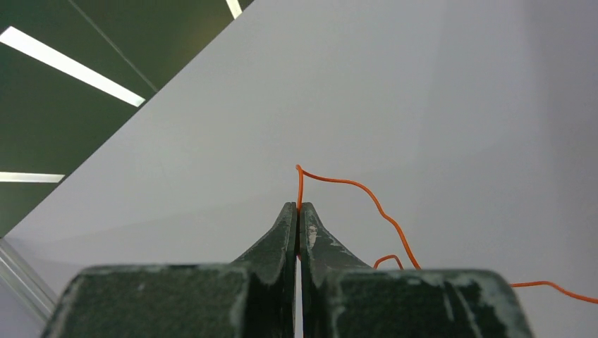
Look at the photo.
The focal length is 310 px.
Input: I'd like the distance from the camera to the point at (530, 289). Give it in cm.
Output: 52.8 centimeters
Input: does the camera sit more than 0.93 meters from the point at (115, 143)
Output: no
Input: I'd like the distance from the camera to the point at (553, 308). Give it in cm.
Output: 52.6 centimeters
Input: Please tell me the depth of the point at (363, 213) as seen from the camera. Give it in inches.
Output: 21.1 inches
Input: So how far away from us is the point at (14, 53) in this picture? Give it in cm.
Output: 68.8 centimeters
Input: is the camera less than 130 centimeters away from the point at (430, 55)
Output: yes
